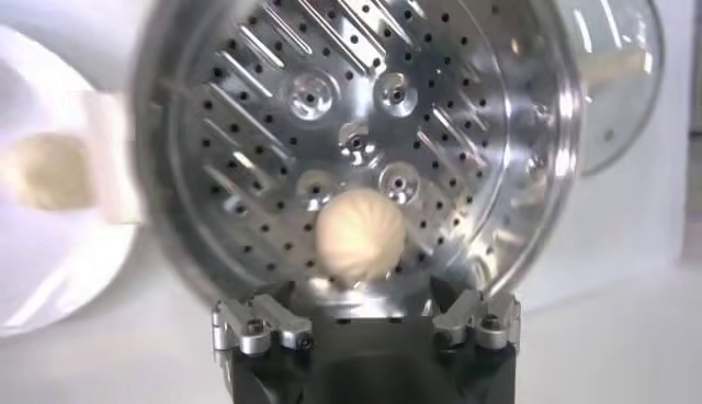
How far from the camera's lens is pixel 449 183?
324 millimetres

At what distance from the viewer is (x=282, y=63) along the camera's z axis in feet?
0.901

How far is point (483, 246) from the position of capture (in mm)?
315

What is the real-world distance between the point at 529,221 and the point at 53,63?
1.495 feet

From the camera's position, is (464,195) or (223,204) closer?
(223,204)

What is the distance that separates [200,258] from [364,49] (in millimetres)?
203

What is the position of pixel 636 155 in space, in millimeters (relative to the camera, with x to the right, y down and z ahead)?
(439, -82, 554)

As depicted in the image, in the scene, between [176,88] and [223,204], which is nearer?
[176,88]

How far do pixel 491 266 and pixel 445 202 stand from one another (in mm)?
68

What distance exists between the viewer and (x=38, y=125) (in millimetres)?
366

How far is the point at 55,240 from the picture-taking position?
0.391m

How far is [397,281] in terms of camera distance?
0.326 metres

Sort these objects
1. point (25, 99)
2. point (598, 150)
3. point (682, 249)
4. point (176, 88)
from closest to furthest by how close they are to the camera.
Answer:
point (176, 88)
point (25, 99)
point (598, 150)
point (682, 249)

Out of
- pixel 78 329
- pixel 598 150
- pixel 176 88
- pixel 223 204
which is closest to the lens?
pixel 176 88

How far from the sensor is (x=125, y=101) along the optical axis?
212mm

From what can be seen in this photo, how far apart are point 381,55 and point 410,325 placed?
0.217 meters

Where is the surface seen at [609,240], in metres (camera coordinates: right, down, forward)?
(0.411, 0.052, 0.575)

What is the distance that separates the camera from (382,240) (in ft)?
0.877

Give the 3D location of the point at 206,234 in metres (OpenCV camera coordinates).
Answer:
(-0.115, 0.020, 0.284)

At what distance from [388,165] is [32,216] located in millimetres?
384

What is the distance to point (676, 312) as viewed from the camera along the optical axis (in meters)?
0.640

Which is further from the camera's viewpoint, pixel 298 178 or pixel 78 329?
pixel 78 329

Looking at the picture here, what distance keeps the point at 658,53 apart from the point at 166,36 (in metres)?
0.662
